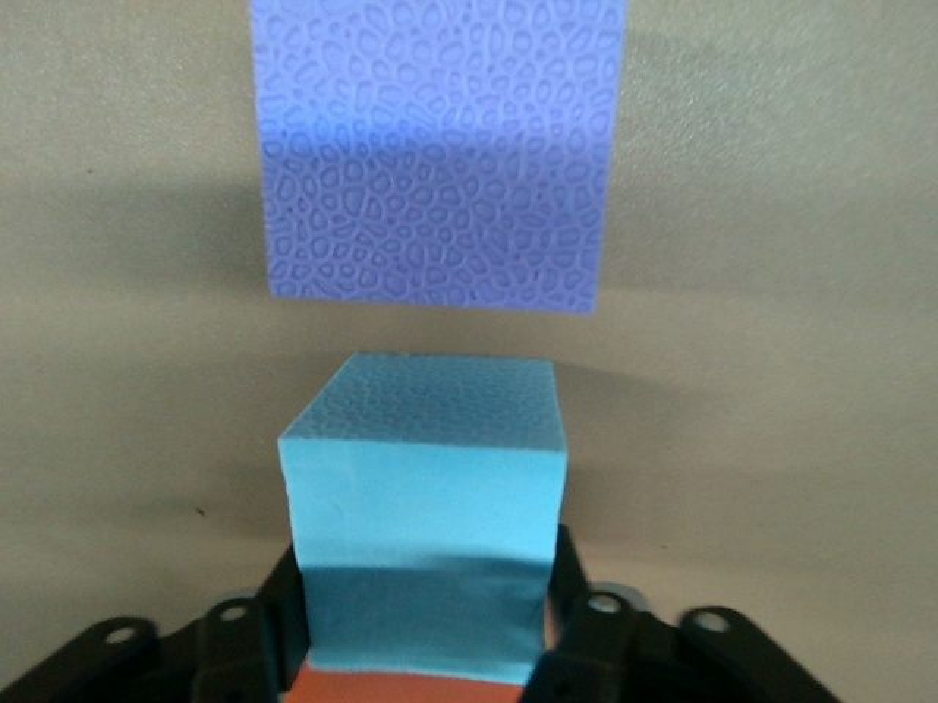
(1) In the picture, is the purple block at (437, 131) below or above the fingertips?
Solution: above
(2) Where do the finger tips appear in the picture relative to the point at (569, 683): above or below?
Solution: above
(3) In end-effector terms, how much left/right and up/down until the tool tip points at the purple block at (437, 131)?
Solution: right 0 inches, then up 4 inches
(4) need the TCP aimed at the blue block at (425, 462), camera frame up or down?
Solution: up
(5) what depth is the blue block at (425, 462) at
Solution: 5 inches
